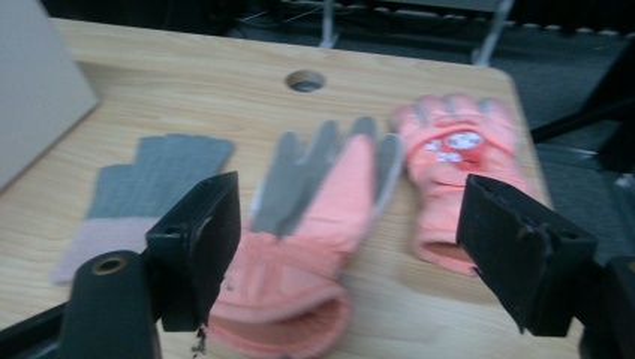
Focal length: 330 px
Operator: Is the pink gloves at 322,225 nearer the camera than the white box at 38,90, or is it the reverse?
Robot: the pink gloves
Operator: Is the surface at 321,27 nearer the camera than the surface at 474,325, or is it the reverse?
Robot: the surface at 474,325
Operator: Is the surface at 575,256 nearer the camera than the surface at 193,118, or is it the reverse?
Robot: the surface at 575,256
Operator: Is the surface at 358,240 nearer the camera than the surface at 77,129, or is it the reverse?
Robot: the surface at 358,240
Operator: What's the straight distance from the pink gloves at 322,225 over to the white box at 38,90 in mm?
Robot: about 295 mm
